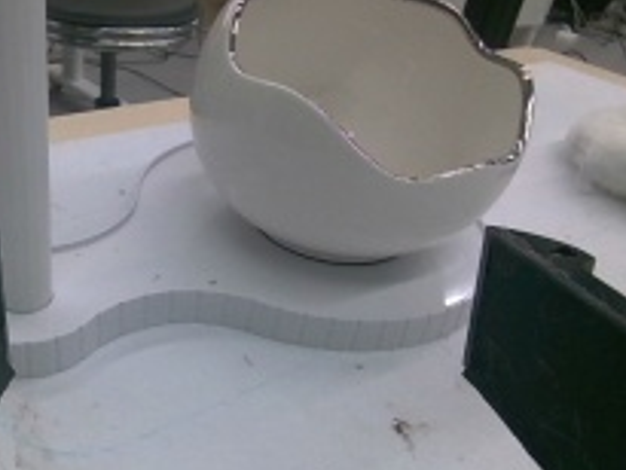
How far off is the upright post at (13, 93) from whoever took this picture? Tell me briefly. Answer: About 0.183 m.
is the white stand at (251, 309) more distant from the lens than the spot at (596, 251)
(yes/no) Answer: no
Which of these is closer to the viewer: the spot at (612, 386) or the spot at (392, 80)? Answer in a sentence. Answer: The spot at (612, 386) is nearer.
